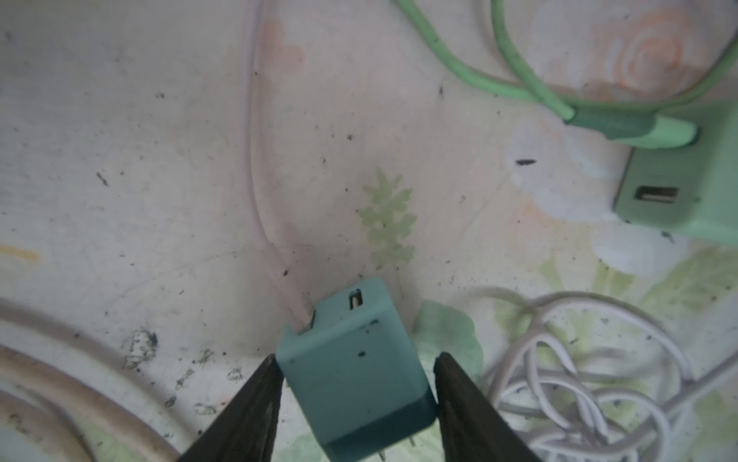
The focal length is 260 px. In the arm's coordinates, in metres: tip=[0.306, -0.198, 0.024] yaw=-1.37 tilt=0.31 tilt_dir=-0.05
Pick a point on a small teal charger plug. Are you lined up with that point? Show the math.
Small teal charger plug: at (352, 369)
Going straight down, the gripper lands at: (357, 372)
Offset right in the image ≈ -0.003 m
Offset up in the image ≈ 0.012 m
Image right, in the arm's axes = (cos(yaw), sin(yaw)) = (cos(-1.37), sin(-1.37)) = (0.199, -0.980)
Image up, in the arm's axes = (-sin(yaw), cos(yaw)) = (0.980, 0.199)
Move = offset right × image right + offset up × image up = -0.003 × (0.199, -0.980) + 0.012 × (0.980, 0.199) = (0.011, 0.005) m
Target = tip + move = (0.306, -0.198) + (0.011, 0.005) = (0.317, -0.193) m
Distance to move = √(0.011² + 0.005²) = 0.012 m
Lined up (within 0.02 m)? 0.012 < 0.02, so yes
